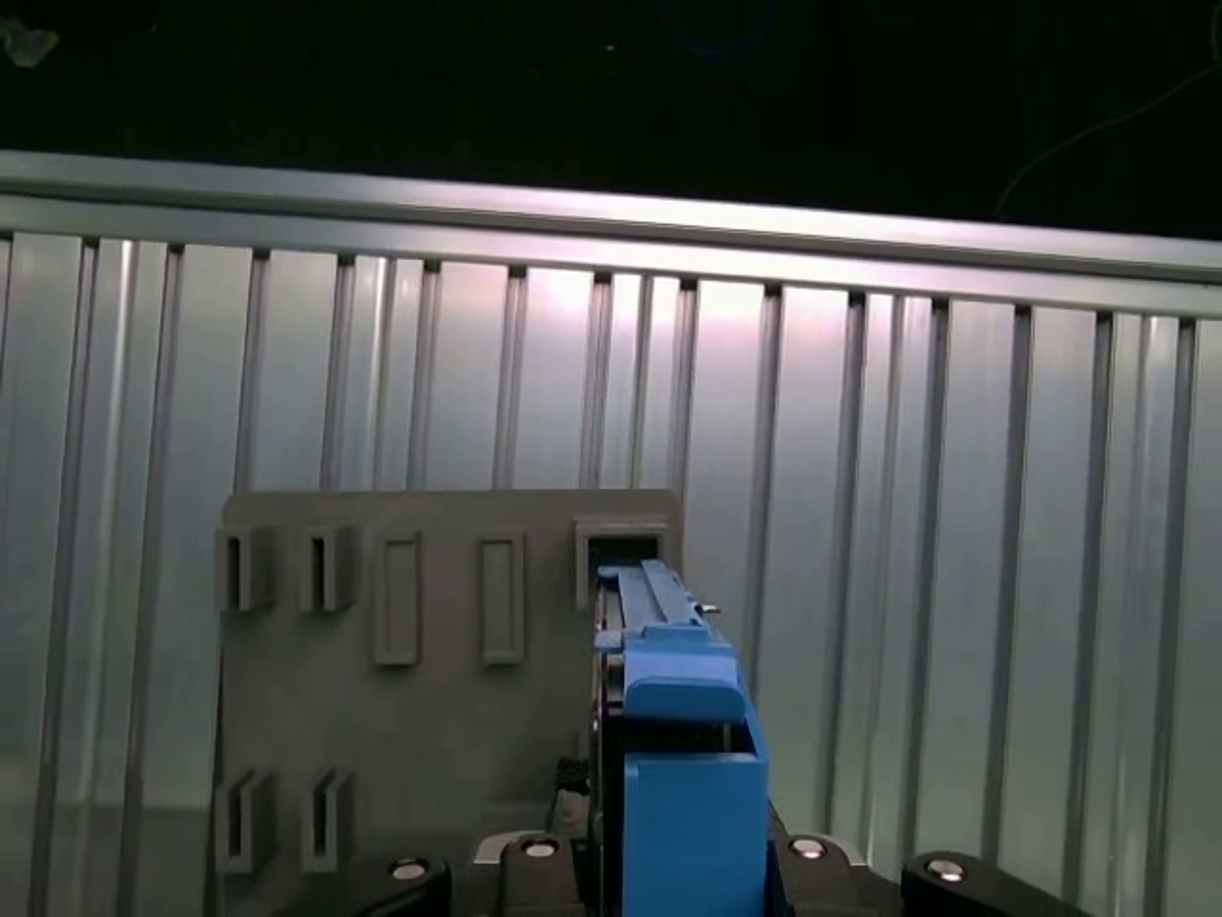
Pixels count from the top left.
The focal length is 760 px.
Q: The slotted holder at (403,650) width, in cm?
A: 2.0 centimetres
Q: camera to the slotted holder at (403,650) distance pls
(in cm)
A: 33.0 centimetres
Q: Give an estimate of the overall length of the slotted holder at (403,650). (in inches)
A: 2.3 inches
